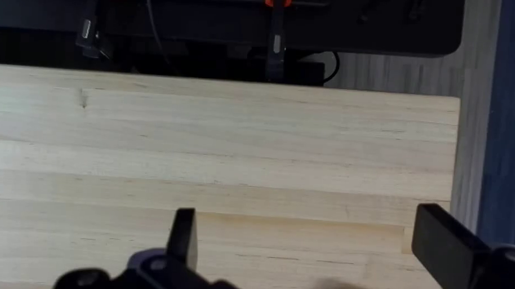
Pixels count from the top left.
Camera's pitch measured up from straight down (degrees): 5
